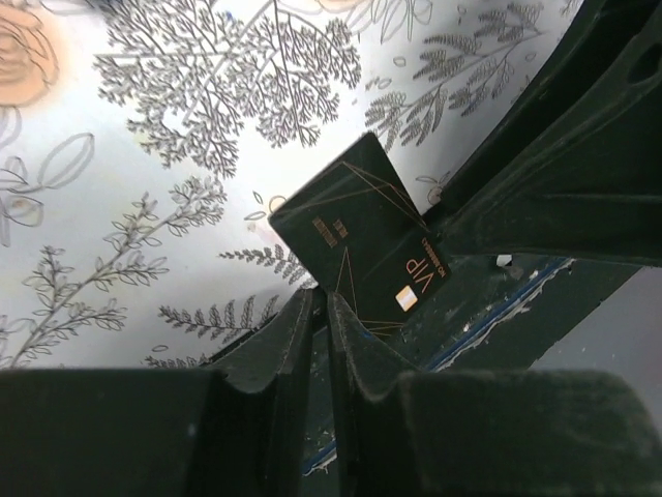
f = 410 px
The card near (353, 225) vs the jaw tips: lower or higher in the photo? The card near (353, 225) is higher in the photo.
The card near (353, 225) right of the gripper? Yes.
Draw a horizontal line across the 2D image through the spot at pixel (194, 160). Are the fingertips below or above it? In the 2D image, the fingertips are below the spot at pixel (194, 160).
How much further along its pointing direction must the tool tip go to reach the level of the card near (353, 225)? It's 3.3 cm.
